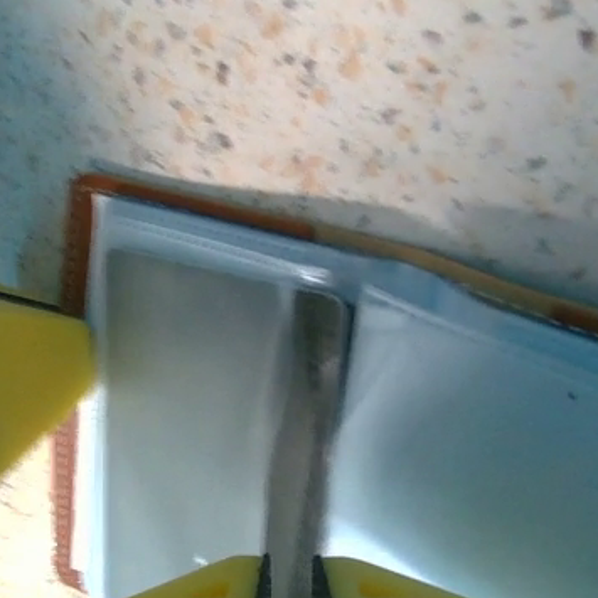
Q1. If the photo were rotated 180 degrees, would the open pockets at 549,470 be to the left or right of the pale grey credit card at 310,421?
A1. Left.

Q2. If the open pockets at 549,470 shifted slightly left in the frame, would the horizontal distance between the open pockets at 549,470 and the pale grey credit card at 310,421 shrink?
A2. Yes.

